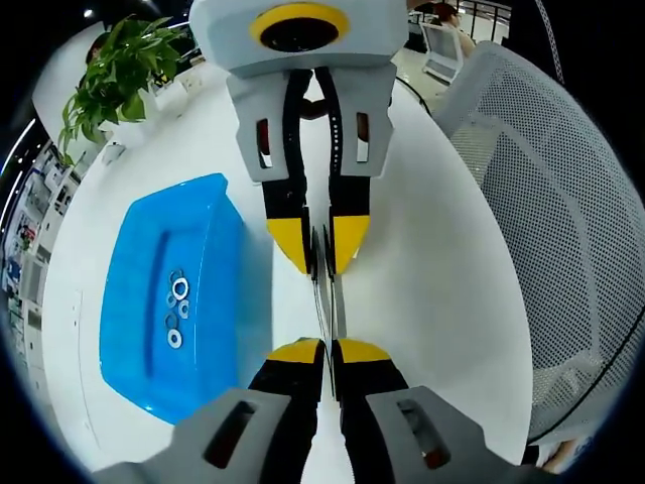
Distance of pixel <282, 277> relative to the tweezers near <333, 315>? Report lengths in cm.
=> 4.5
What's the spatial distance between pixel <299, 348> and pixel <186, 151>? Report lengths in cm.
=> 31.7
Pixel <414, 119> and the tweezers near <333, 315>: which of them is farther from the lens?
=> pixel <414, 119>
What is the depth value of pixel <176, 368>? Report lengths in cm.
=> 11.7
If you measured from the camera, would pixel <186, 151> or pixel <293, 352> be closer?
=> pixel <293, 352>
